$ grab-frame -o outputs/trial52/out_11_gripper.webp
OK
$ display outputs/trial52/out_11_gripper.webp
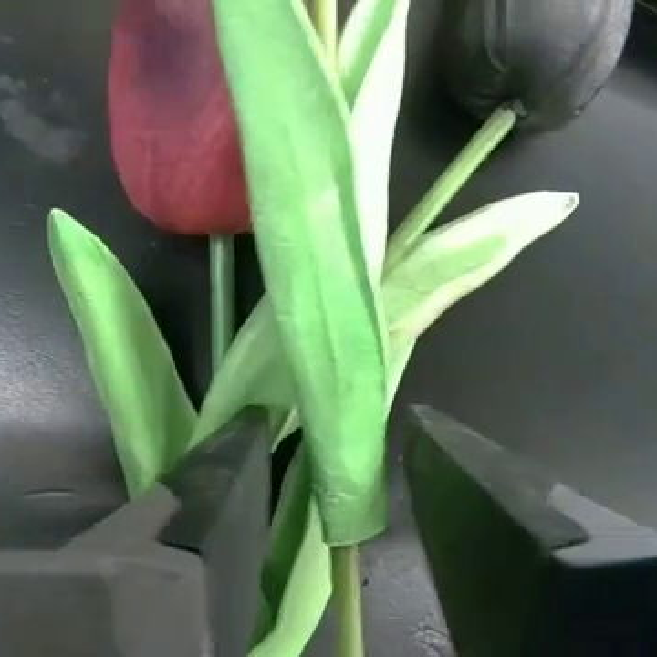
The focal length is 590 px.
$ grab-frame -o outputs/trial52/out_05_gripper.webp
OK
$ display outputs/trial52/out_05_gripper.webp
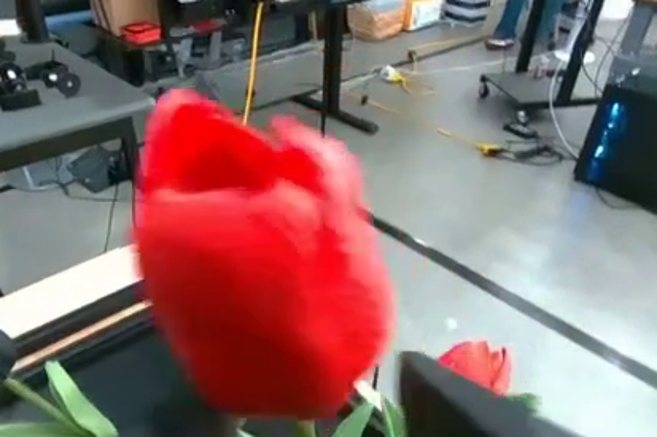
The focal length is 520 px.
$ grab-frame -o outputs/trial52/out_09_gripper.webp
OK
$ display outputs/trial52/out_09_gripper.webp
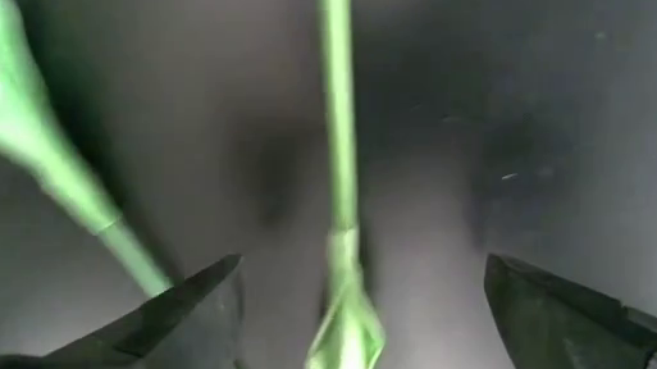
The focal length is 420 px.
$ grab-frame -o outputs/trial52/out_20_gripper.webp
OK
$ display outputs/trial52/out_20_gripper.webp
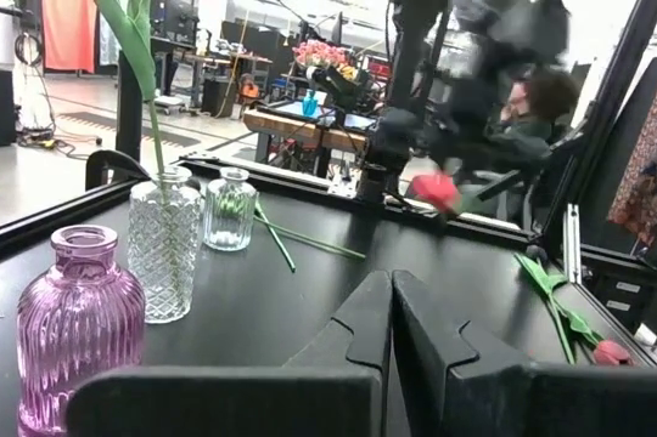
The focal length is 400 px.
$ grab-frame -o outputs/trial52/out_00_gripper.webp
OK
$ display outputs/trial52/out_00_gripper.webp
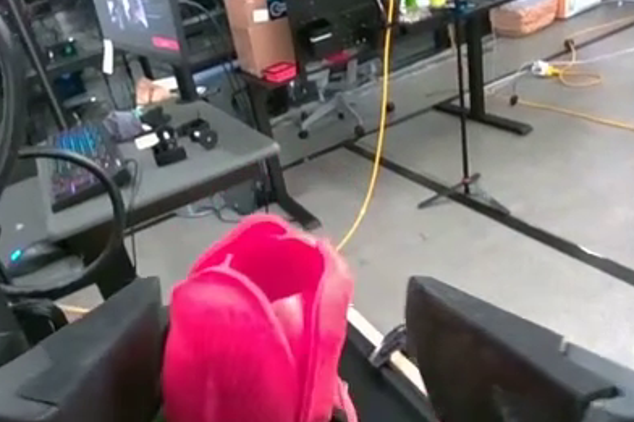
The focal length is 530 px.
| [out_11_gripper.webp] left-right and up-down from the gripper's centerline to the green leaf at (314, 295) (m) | left 0.006, up 0.030 |
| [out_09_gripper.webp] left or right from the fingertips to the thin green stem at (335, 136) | left |
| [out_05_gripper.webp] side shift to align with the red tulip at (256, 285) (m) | left 0.014 |
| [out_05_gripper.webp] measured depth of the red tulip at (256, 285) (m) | 0.072 |
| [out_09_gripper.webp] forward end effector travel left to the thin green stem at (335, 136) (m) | 0.016 |
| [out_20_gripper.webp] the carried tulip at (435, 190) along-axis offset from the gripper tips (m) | 0.329 |
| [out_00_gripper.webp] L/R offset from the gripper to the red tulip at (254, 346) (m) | left 0.009 |
